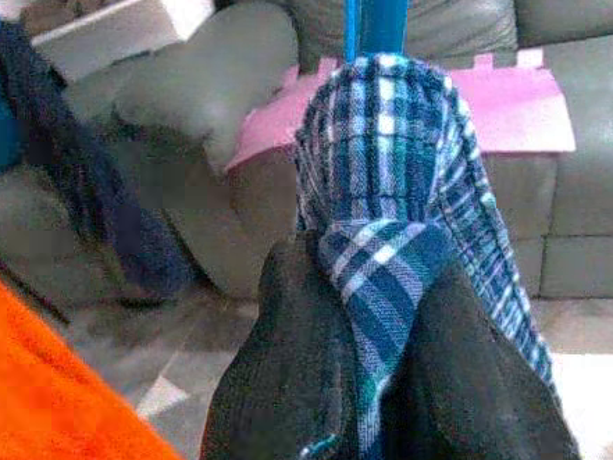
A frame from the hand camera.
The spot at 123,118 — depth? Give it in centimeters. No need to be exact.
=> 100 cm.
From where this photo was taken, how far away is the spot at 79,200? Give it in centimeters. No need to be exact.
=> 89 cm.
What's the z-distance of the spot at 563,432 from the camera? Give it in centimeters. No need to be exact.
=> 6 cm.
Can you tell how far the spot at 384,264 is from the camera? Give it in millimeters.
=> 67 mm.
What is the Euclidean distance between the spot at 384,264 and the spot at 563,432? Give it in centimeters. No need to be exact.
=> 3 cm.
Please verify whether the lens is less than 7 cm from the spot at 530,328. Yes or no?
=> No.
